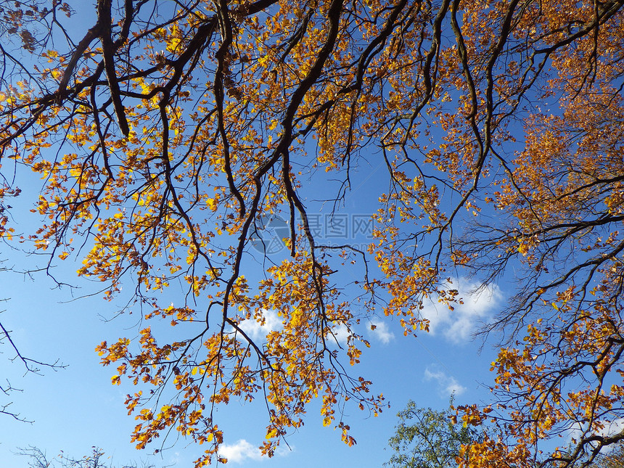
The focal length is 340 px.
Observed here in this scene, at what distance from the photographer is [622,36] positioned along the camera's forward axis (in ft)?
23.8

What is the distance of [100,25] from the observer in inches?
97.7

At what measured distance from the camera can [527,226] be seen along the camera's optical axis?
596cm

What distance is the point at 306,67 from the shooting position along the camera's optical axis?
541 centimetres

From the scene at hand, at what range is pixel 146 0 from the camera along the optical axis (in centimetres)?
289

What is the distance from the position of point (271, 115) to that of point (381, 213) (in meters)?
2.80

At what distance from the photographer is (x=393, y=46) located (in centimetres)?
495

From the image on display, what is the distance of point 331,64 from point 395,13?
1.60m

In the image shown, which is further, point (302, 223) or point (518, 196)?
point (518, 196)

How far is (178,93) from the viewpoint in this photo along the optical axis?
137 inches

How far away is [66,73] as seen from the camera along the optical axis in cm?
256

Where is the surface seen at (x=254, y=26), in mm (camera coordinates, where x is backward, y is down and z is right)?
(-4203, -2569, -714)

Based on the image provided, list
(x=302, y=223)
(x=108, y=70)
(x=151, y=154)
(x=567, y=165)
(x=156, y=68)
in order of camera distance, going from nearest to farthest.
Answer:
(x=108, y=70), (x=156, y=68), (x=302, y=223), (x=151, y=154), (x=567, y=165)

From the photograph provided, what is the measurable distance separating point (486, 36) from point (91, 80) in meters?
6.62

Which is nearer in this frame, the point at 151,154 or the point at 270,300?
the point at 151,154

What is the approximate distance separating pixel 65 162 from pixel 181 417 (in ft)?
11.8

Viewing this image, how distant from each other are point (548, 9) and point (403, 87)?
4.25 meters

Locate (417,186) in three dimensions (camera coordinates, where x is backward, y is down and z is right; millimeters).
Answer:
(-6020, -849, 1872)

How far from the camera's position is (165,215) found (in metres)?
3.81

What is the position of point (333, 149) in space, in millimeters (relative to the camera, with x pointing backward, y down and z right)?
(-6219, -1555, 392)

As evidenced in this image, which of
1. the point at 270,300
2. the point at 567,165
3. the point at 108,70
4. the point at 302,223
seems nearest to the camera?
the point at 108,70

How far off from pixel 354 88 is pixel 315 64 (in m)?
0.81

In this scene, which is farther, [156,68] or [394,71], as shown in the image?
[394,71]
